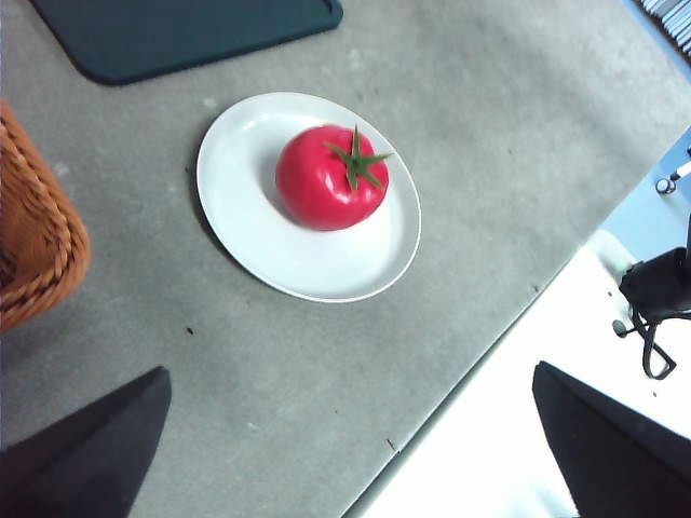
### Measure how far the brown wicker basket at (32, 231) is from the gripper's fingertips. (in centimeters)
22.2

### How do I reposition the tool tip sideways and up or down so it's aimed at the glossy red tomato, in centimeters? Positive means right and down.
-2.0, -0.5

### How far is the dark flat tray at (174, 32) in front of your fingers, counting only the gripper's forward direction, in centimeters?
33.7

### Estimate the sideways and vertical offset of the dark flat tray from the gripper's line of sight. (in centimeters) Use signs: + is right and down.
-14.7, -10.4

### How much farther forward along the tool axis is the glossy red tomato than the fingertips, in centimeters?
23.3

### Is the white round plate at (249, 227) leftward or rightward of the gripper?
left

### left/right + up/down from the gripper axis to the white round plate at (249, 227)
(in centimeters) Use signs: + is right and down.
-7.9, 3.4

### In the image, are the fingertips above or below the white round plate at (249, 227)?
below

